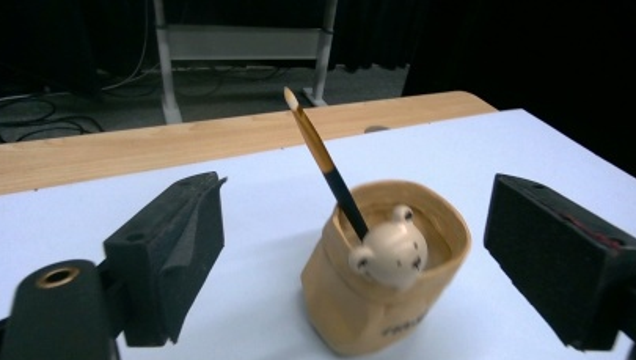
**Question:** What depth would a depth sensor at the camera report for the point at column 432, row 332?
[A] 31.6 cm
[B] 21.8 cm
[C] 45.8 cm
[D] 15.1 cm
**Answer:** [B]

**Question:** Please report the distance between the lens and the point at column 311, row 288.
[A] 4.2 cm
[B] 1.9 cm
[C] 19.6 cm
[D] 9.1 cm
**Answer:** [C]

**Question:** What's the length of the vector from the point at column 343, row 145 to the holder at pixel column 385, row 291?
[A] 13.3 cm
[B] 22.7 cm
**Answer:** [B]

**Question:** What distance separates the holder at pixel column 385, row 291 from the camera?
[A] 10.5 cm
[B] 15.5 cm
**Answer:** [B]

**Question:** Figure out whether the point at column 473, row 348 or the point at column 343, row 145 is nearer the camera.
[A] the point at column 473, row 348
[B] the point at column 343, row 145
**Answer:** [A]

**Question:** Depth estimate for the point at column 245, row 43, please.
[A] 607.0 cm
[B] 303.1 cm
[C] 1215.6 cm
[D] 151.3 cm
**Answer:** [D]

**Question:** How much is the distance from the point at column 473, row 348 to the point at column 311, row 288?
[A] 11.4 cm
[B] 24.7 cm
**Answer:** [A]

